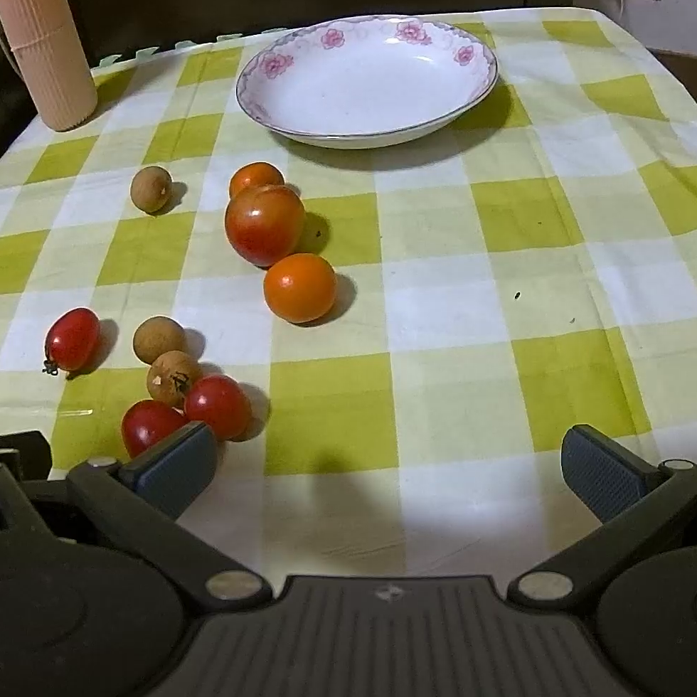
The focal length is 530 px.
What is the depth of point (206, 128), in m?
0.367
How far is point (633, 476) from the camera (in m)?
0.095
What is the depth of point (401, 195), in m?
0.310
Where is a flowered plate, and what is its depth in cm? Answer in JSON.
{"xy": [354, 82], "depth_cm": 37.9}
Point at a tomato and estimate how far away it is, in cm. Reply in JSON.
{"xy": [263, 217], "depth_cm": 25.5}
